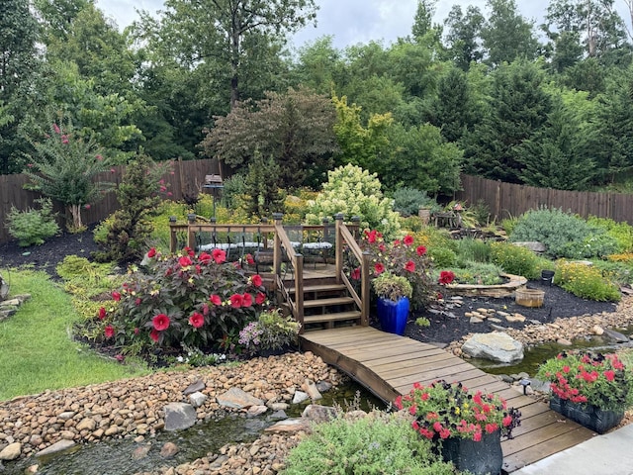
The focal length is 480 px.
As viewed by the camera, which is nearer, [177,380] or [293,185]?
[177,380]

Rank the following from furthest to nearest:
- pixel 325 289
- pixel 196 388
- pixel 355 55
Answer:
pixel 355 55
pixel 325 289
pixel 196 388

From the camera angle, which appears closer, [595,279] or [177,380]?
[177,380]

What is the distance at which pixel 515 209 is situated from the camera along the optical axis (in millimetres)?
14312

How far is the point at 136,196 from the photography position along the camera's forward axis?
865cm

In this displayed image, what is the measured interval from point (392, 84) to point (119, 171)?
13.4 meters

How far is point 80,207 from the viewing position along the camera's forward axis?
10297 millimetres

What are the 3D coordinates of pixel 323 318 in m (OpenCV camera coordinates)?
(0.09, 0.94, 5.64)

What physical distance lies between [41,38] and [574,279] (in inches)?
499

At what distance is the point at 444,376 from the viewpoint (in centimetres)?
425

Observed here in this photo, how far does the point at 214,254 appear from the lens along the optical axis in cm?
544

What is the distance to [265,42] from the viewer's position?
1811 centimetres

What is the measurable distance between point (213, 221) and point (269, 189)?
124 inches

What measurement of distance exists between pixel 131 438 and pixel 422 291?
398 centimetres

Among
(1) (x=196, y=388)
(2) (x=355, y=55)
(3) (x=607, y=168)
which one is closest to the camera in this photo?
(1) (x=196, y=388)

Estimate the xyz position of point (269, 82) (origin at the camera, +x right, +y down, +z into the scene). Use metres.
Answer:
(-1.79, -5.89, 18.41)

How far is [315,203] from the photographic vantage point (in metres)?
9.17

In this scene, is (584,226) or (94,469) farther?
(584,226)

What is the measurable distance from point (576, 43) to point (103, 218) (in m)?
29.6

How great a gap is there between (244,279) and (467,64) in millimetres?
30443

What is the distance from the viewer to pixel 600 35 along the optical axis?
33438 mm

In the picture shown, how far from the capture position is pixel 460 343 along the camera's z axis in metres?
5.78

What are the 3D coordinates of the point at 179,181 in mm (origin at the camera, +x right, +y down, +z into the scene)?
(-3719, -1517, 13125)
